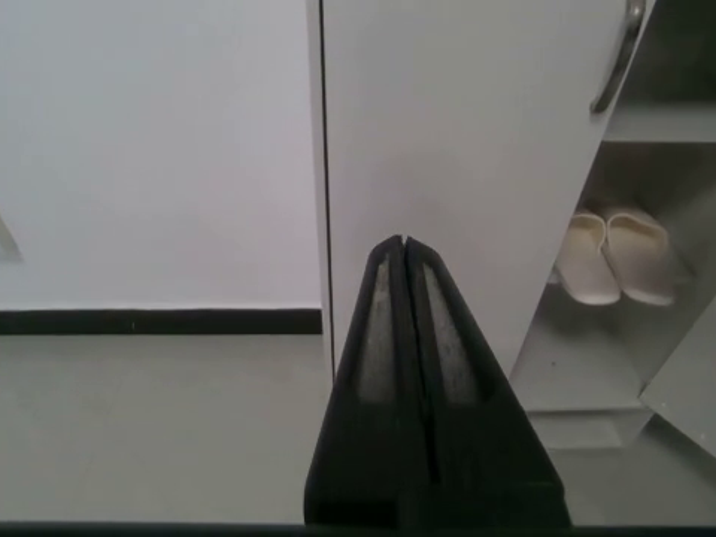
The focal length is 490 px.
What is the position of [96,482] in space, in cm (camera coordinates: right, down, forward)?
(-41.5, 34.0, 77.3)

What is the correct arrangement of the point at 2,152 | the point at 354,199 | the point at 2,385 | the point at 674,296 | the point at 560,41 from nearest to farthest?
1. the point at 560,41
2. the point at 354,199
3. the point at 674,296
4. the point at 2,152
5. the point at 2,385

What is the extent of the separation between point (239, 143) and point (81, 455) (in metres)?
0.57

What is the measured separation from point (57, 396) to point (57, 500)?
0.19 meters

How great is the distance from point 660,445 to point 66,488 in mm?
984

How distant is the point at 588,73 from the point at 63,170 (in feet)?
2.33

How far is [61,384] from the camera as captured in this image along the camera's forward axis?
0.89 meters

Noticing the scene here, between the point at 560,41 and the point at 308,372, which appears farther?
the point at 308,372

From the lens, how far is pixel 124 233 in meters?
0.81

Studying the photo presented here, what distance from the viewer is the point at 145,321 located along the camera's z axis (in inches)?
37.10

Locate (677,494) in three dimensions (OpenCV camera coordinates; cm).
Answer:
(51.8, 36.7, 78.1)

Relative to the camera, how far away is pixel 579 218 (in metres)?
0.66

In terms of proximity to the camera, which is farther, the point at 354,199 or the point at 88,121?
the point at 88,121

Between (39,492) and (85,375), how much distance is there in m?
0.21

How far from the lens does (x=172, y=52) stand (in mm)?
625

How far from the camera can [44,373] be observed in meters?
0.91

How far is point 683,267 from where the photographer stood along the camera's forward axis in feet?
2.12

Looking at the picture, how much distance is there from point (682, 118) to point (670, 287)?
20.3 cm

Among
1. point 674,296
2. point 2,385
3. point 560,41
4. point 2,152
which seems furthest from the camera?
point 2,385

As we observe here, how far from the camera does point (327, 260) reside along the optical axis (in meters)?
0.49

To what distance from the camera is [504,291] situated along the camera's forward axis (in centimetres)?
54.2

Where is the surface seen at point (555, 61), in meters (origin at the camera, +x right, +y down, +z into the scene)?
(0.149, -0.156, 0.371)
